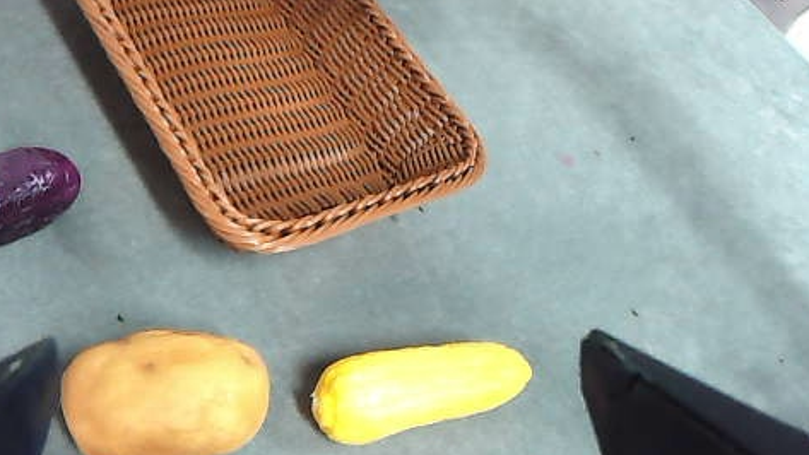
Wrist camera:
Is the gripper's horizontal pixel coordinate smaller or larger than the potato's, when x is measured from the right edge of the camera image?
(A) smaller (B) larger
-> (A) smaller
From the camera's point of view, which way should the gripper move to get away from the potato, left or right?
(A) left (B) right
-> (B) right
